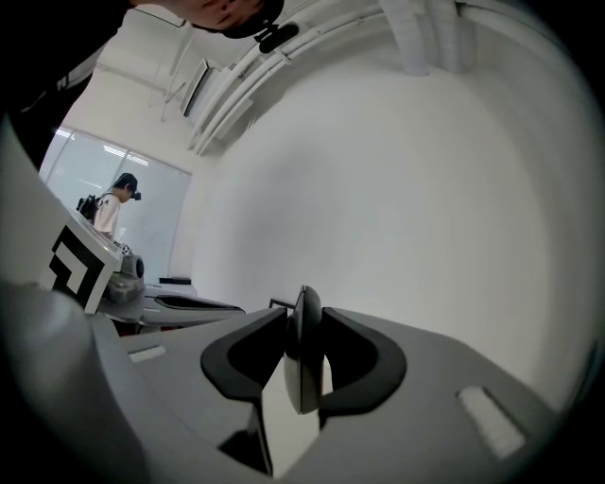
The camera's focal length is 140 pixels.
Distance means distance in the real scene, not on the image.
distance the spot at pixel <413, 305> to the spot at pixel <212, 260>: 1403 millimeters
distance the spot at pixel <385, 124> to the spot at pixel <411, 162>: 215 millimeters
distance the spot at pixel <194, 305> to the spot at pixel <186, 266>: 2238 millimeters
